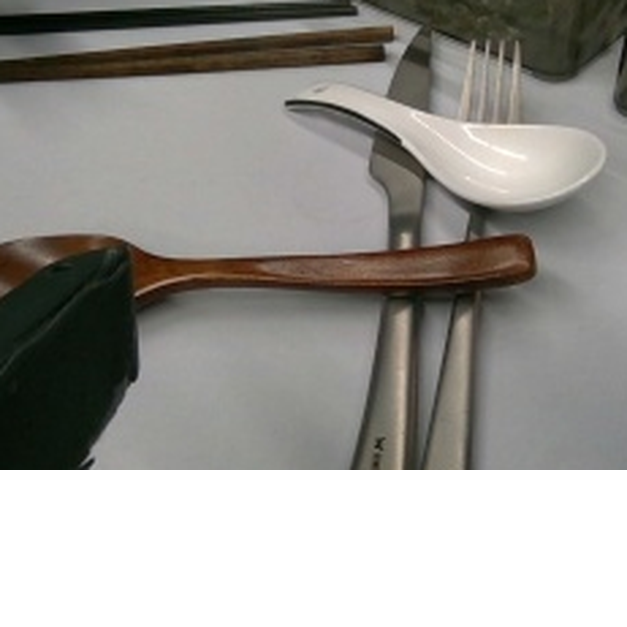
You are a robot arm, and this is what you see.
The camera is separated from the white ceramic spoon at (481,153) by 192mm.
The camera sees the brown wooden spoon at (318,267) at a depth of 171mm.
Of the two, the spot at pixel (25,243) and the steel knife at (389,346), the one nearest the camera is the steel knife at (389,346).
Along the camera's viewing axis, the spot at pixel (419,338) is 164mm out.
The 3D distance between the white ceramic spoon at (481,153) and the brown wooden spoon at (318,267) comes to 68mm.
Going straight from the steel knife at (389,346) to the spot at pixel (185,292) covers 71mm.
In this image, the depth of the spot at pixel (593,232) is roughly 178mm.
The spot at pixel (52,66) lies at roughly 304mm from the camera.
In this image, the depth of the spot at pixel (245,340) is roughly 176mm.
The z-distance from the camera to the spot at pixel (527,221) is 186mm.
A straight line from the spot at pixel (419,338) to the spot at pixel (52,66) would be 242mm long.
